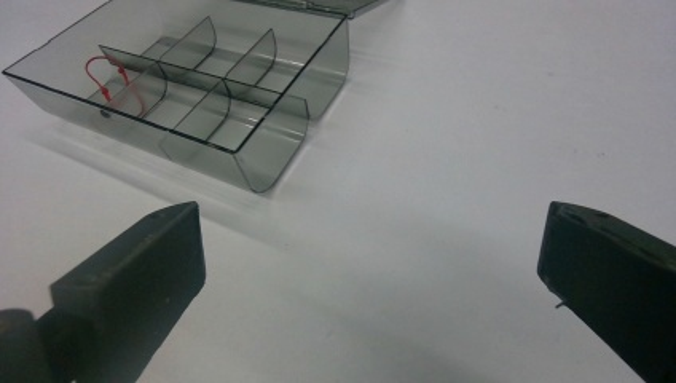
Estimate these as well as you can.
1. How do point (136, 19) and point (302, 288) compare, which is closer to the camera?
point (302, 288)
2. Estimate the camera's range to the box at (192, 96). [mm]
roughly 247 millimetres
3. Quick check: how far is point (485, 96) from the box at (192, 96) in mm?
roughly 202 millimetres
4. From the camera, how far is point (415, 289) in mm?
roughly 161 millimetres
